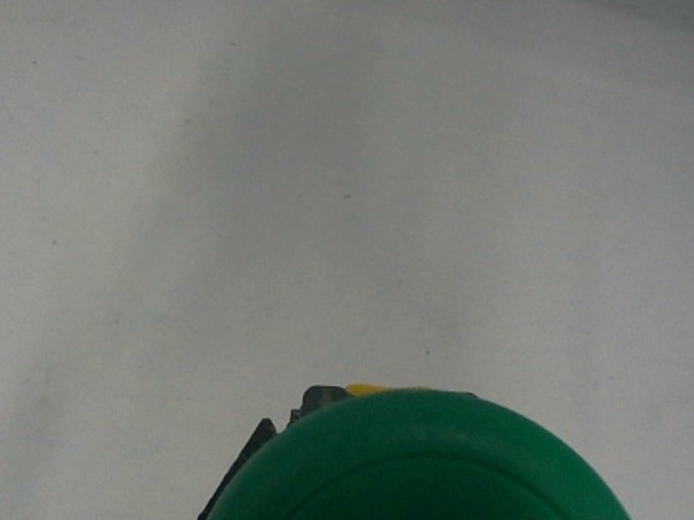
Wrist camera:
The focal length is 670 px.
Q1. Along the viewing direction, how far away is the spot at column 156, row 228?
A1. 22.4 cm.

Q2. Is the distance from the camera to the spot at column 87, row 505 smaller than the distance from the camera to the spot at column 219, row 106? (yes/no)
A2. Yes.

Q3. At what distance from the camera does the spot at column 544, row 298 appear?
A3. 23.7 cm.

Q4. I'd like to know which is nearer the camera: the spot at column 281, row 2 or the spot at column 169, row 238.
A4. The spot at column 169, row 238.

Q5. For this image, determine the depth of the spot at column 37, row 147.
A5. 23.1 cm.

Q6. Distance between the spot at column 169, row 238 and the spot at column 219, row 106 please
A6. 5.8 cm.

